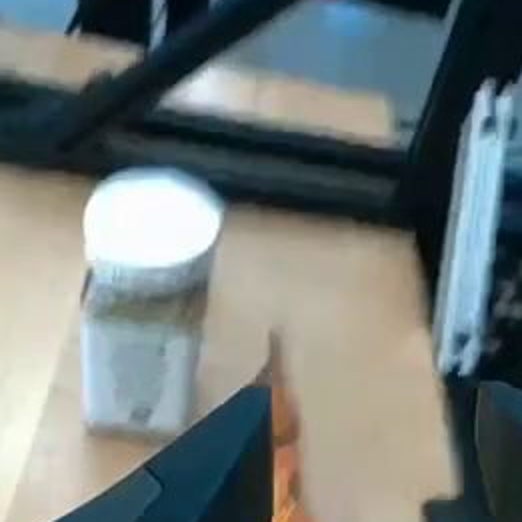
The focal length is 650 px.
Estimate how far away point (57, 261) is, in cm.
33.8
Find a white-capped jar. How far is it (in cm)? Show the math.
Position in the image: (155, 211)
Endpoints: (82, 300), (204, 303)
Span in pixels = √((204 − 82)² + (303 − 300)²) = 122 px
Real span ≈ 4.1 cm
Distance = focal length × real span / span in pixels = 650 × 4.1 / 122 = 21.8 cm
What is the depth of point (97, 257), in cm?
20.7
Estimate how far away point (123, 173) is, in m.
0.387
